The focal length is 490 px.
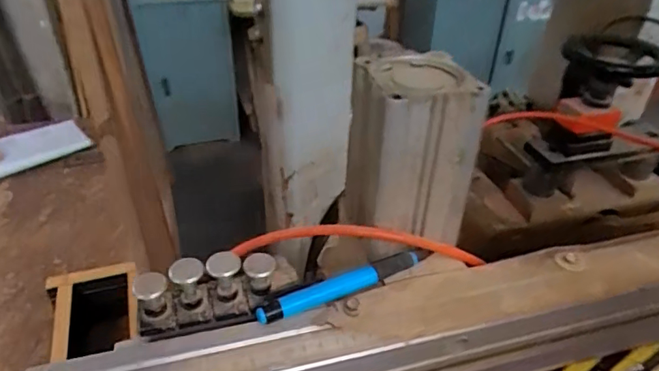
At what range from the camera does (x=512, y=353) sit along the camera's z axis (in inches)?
13.72

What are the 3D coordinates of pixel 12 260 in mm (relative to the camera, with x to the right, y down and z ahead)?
(-788, 186, 1231)

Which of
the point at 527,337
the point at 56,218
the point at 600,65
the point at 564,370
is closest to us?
the point at 527,337

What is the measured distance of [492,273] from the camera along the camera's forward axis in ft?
1.076

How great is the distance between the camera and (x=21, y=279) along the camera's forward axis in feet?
3.717

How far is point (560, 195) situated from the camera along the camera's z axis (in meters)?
0.717

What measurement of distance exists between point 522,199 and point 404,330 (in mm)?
508

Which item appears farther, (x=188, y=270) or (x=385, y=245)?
(x=385, y=245)

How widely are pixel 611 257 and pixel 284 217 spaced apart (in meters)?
0.722

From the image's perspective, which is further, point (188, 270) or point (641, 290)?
point (641, 290)

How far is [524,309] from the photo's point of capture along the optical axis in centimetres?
31.4

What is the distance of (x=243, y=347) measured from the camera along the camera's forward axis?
28.4cm

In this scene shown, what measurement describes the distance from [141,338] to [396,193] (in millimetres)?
176

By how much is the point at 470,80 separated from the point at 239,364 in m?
0.209

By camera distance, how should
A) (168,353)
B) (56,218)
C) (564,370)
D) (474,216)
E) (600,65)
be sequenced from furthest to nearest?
(56,218) > (474,216) > (600,65) > (564,370) > (168,353)

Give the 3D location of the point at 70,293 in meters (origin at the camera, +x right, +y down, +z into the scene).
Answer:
(-0.505, 0.211, 0.966)

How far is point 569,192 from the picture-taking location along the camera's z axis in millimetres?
728

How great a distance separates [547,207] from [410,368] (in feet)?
1.598

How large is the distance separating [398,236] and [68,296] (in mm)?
878

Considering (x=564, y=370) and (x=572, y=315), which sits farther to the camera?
(x=564, y=370)

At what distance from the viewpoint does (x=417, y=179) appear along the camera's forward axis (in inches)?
12.29

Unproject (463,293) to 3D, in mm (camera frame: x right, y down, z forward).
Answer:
(86, 69, 317)

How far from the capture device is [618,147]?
682mm
